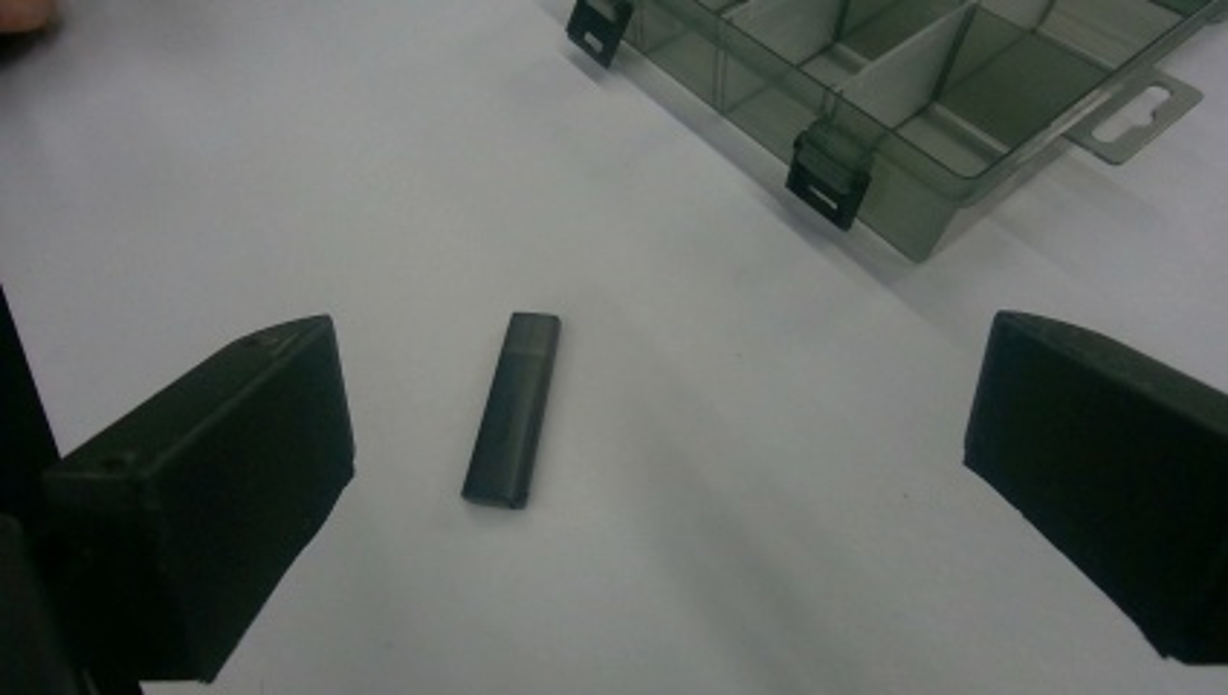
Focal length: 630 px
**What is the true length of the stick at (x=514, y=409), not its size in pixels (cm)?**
6.1 cm

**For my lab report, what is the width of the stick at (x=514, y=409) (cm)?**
1.7 cm

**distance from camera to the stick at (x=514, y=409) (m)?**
0.184 m

